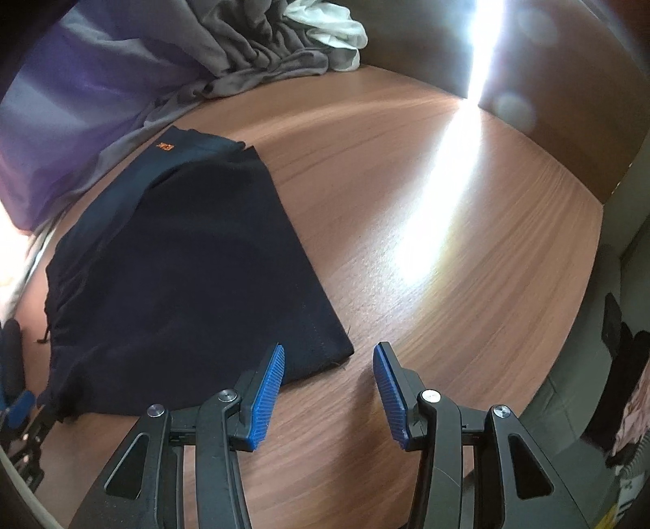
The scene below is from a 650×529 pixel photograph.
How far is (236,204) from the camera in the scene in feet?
0.62

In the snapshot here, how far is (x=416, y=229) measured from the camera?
6.85 inches

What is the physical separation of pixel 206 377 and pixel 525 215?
0.933 ft

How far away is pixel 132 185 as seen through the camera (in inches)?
9.27

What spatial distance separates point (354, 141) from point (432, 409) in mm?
245

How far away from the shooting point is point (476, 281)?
0.497 feet

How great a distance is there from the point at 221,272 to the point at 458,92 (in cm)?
43.0

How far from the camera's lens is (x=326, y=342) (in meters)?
0.14

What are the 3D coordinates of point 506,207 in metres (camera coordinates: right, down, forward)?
(0.159, -0.065, 0.179)

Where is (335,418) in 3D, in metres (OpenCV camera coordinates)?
(0.004, 0.076, 0.123)

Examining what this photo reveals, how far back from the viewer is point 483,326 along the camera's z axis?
137 mm

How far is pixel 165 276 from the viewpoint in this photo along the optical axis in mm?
165

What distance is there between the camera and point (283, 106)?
29.3 centimetres

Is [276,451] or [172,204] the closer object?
[276,451]

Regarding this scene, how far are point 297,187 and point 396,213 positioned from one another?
8.5 cm

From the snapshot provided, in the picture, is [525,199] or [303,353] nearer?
[303,353]

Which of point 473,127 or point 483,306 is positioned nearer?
point 483,306

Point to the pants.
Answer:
[191,277]

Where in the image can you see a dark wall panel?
[569,102]
